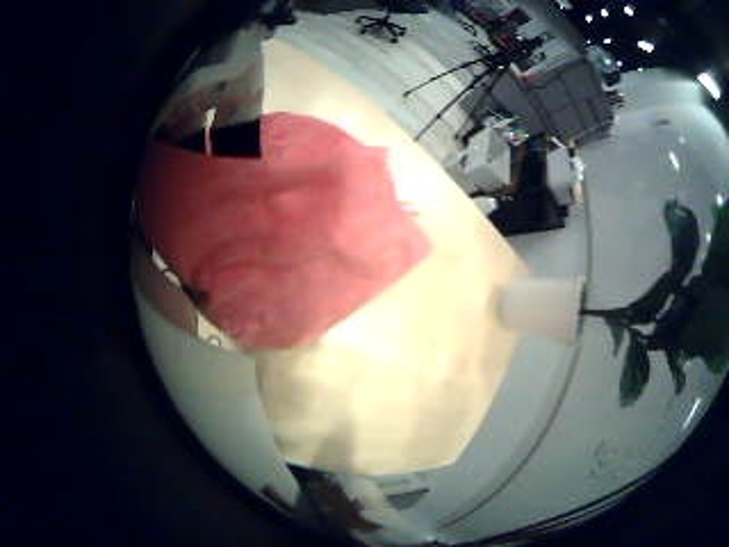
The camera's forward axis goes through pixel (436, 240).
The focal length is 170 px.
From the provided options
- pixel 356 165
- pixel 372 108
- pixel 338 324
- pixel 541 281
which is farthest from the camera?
pixel 541 281

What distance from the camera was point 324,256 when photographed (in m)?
0.20

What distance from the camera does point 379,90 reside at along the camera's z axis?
102.1cm

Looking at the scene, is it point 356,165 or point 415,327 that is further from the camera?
point 415,327

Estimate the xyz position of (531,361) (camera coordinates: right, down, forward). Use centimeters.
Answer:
(51.5, 65.4, 73.0)

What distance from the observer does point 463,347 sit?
351mm

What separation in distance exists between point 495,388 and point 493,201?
3.143 ft

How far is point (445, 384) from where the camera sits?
312mm

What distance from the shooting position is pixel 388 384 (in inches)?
9.62

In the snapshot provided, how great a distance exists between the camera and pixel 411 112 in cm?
118.1

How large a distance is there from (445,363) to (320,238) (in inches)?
13.39

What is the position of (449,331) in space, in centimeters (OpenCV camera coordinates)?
(2.7, 19.1, 33.3)

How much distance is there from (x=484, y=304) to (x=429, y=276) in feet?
0.59

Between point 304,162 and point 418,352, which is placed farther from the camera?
point 418,352

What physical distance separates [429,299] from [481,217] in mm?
240

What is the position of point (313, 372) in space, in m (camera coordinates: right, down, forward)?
(-0.189, 0.201, 0.179)

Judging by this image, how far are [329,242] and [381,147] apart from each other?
19.7 cm

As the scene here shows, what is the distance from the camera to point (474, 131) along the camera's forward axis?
4.772 ft

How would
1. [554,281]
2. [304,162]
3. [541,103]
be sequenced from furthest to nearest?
[541,103]
[554,281]
[304,162]

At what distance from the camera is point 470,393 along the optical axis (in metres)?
0.35

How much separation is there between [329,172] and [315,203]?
51 mm

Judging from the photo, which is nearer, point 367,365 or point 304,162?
point 304,162

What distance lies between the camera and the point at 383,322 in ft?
0.85
